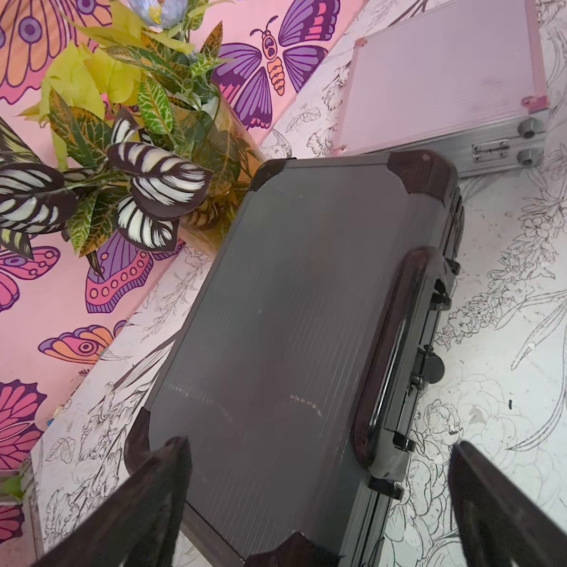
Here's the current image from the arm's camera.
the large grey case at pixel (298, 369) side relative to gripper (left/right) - left
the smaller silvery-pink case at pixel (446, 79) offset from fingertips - right by 13.6 centimetres, up by 11.2 centimetres, forward by 33.3 centimetres
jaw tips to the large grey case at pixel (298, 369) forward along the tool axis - 11.7 centimetres
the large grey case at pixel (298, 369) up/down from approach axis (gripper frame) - down by 7.3 centimetres
